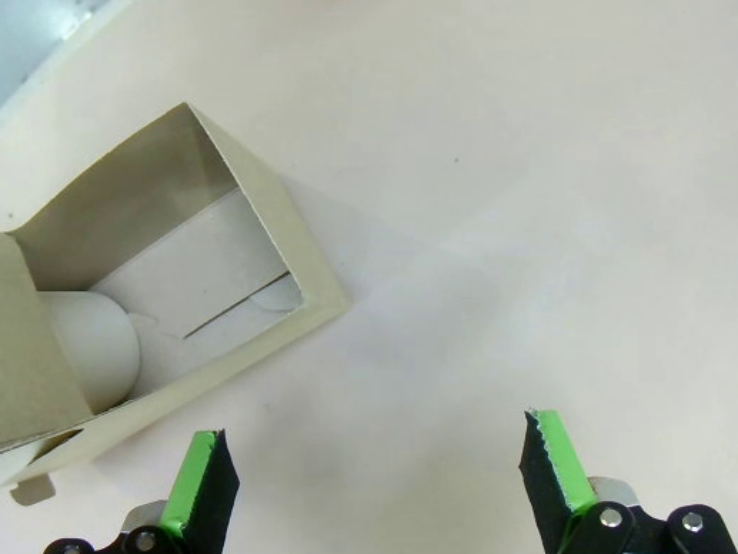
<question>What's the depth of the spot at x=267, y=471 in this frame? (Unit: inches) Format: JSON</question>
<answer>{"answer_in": 9.4}</answer>
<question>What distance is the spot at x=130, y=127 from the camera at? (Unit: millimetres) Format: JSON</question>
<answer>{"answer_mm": 272}</answer>
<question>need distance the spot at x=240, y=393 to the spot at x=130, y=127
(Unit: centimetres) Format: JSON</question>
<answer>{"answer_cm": 16.6}</answer>
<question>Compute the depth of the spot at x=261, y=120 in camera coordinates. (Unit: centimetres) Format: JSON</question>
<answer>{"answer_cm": 26.1}</answer>
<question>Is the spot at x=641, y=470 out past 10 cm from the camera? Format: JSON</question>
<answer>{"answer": true}</answer>
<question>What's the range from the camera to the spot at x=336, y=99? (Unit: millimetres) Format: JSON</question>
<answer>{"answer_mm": 256}</answer>
